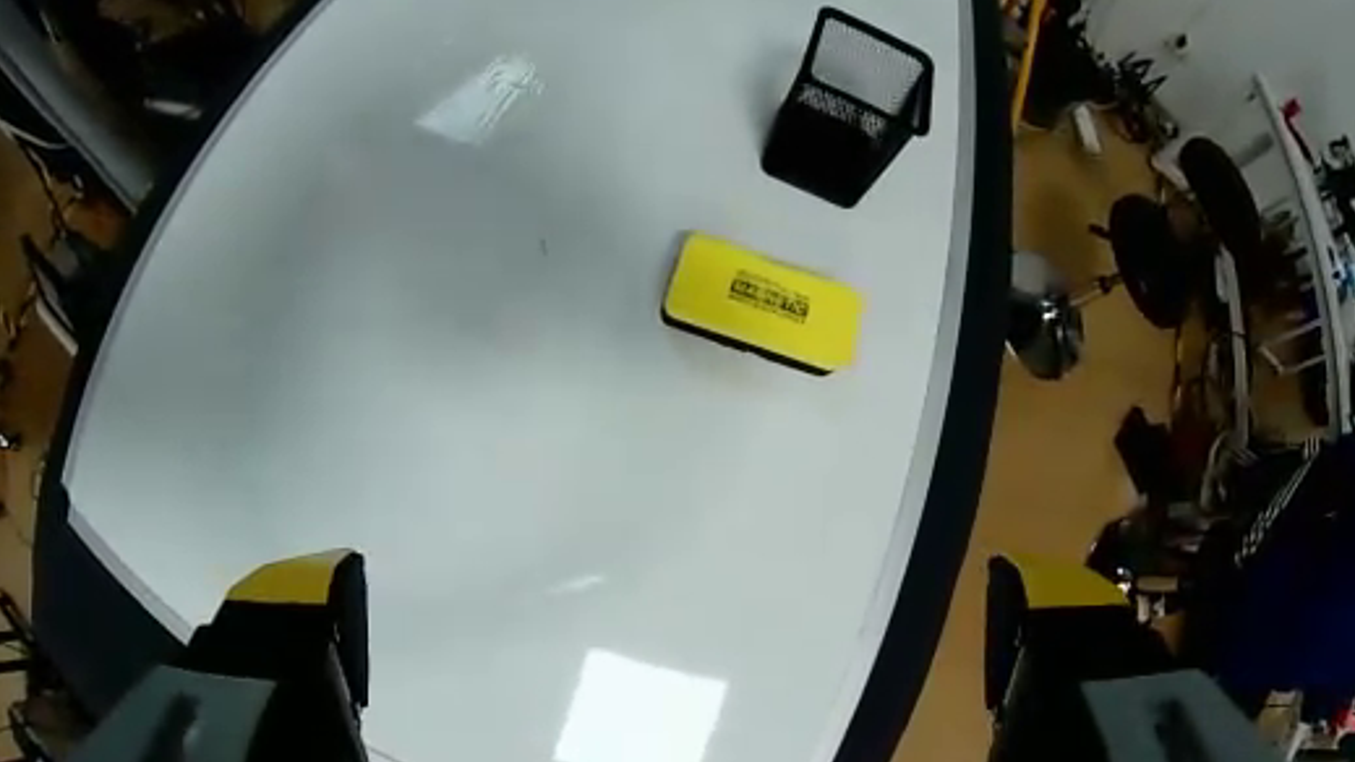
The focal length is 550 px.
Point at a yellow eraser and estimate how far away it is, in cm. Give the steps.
Location: (734, 298)
Endpoints: (672, 274), (854, 338)
Size in the image = sqrt((854 - 672)**2 + (338 - 274)**2) = 193 px
Physical size ~ 10.9 cm
Depth = focal length * physical size / size in the image = 550 * 10.9 / 193 = 31.1 cm
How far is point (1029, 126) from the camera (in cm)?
156.8
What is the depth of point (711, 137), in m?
0.361
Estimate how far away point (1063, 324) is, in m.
1.258
